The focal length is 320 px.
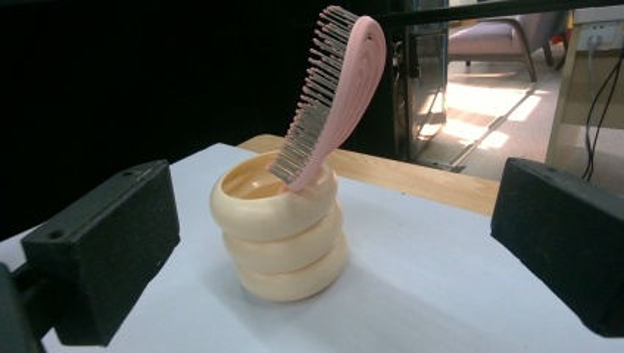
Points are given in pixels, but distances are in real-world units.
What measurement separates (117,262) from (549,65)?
12.823 ft

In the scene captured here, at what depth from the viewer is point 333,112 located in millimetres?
170

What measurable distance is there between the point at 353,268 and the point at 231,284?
0.369ft

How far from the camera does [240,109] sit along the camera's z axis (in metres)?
1.326

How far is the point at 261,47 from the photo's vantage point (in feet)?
4.091

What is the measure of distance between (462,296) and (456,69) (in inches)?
149.81

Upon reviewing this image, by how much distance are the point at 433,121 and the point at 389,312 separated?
210.7cm

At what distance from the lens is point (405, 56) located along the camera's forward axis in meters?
1.432

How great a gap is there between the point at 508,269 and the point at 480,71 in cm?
364.9

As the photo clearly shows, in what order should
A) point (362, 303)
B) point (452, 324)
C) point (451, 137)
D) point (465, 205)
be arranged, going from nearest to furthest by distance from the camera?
point (452, 324)
point (362, 303)
point (465, 205)
point (451, 137)

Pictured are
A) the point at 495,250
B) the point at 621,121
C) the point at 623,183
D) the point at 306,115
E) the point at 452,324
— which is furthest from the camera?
the point at 623,183

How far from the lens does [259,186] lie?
291 millimetres

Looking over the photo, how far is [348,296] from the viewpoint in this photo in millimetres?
259

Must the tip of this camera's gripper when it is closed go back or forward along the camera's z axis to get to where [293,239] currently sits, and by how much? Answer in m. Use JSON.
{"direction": "forward", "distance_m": 0.121}

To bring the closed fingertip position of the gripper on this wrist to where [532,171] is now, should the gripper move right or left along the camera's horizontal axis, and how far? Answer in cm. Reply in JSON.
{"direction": "right", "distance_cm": 4.7}

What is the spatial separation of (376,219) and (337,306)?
0.115m

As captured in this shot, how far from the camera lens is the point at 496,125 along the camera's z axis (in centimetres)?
211.1

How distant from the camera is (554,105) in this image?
2.241 metres

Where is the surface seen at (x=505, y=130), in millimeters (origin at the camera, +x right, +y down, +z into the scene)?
(1239, -295, 2033)

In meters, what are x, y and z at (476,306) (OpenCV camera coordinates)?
(0.119, 0.095, 0.231)

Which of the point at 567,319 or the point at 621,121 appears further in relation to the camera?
the point at 621,121

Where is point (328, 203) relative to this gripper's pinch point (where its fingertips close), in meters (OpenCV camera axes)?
(0.004, 0.014, 0.127)

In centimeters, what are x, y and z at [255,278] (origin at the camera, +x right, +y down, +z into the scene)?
(-4.5, 8.2, 25.7)

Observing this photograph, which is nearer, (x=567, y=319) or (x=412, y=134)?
(x=567, y=319)

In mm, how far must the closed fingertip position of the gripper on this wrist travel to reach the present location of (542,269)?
61

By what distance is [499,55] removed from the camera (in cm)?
291.1

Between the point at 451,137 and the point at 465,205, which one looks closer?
the point at 465,205
